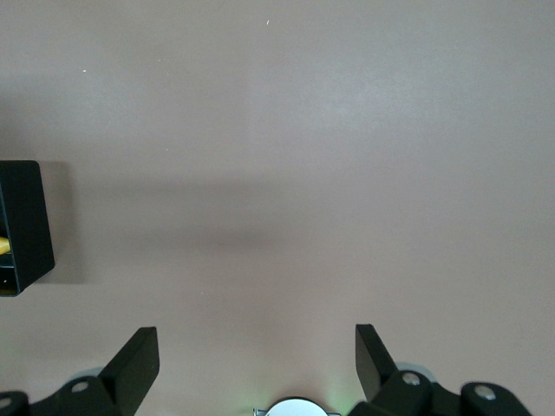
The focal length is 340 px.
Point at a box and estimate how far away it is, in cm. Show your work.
Position in the image: (22, 225)
Edge pixels: (27, 160), (27, 286)
Apparent size = 286 - 160 = 126 px
Physical size ≈ 22.8 cm
Distance = focal length · physical size / apparent size = 340 · 22.8 / 126 = 61.5 cm
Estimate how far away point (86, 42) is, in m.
0.59
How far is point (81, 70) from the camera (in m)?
0.60
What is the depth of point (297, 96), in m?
0.58
